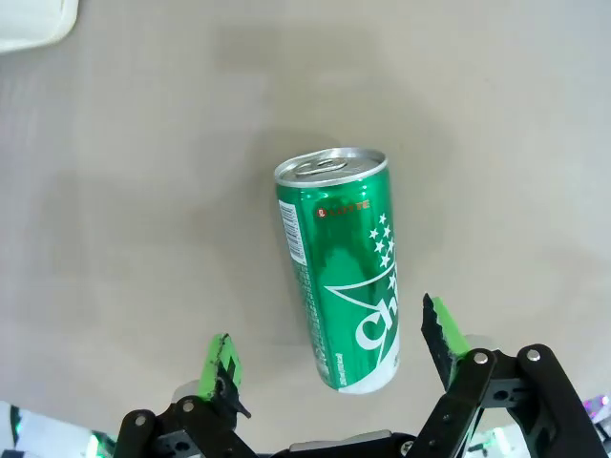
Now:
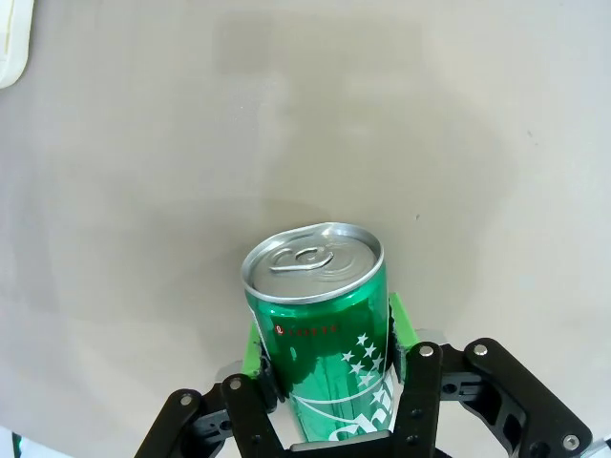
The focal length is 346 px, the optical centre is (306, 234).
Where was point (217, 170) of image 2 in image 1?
[240, 108]
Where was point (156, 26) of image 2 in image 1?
out of view
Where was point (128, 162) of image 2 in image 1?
[165, 104]
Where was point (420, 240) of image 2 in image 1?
[403, 166]
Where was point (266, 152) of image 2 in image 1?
[281, 93]
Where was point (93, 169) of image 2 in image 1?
[132, 111]
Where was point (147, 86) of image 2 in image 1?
[185, 42]
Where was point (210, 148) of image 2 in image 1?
[236, 90]
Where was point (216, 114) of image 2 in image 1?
[241, 64]
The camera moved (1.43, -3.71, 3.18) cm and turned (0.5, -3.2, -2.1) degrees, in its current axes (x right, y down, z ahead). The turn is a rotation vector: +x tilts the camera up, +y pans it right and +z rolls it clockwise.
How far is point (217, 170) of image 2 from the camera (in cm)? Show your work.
Same point in image 1: (240, 108)
Lens distortion: too large to triangulate
Depth by eye ~ 13.3 cm
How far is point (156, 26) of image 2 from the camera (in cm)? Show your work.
Same point in image 1: out of view, so can't triangulate
Depth by eye ~ 10.7 cm
